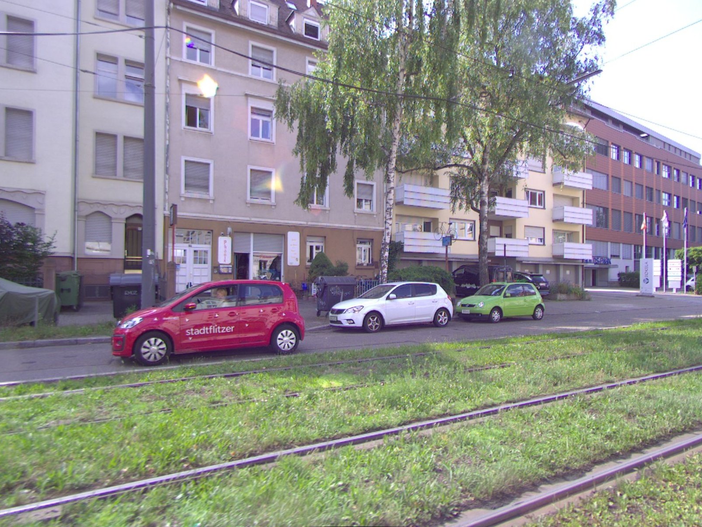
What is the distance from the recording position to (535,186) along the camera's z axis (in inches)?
1350

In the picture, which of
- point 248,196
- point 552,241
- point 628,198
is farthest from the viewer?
point 628,198

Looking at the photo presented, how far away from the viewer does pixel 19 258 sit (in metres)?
13.7

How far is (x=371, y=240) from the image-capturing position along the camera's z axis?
26.7 meters

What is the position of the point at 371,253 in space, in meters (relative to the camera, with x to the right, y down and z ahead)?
(1.26, -0.61, 26.70)

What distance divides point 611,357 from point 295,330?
5.67 m

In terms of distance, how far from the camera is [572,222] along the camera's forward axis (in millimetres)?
36496

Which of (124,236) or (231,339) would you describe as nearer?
(231,339)

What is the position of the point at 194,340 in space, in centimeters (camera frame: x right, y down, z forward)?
(-283, 133, 786)

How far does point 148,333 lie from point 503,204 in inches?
1105

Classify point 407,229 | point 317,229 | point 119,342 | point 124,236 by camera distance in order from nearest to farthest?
point 119,342 → point 124,236 → point 317,229 → point 407,229

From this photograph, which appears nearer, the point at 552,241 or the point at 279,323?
the point at 279,323

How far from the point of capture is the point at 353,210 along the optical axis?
26.1 metres

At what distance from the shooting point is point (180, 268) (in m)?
21.5

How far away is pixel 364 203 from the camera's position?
26.9 meters

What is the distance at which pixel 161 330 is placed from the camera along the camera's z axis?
7.73 meters

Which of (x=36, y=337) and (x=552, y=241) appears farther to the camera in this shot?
(x=552, y=241)

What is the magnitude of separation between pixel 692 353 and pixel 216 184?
20.2 metres

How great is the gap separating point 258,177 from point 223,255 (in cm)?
448

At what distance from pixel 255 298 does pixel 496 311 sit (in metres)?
9.54

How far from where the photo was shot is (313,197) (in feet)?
82.1

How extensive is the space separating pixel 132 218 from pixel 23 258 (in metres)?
7.50

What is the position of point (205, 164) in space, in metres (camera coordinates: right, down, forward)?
(-7.39, -4.81, 22.08)
